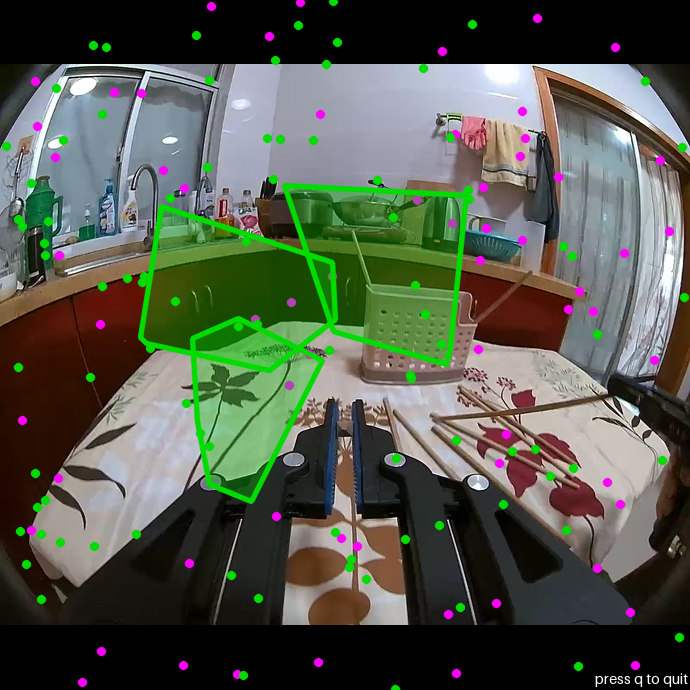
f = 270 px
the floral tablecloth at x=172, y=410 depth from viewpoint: 309 mm
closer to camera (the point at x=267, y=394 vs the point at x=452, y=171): the point at x=267, y=394
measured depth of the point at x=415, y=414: 350 mm
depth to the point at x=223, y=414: 318 mm
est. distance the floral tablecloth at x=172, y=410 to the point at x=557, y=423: 587 mm
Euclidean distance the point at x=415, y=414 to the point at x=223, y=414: 261 mm
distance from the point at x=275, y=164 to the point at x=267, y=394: 1701 mm
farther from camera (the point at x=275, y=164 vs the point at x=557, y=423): the point at x=275, y=164
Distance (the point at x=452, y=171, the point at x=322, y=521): 1454 mm
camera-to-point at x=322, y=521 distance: 198 mm
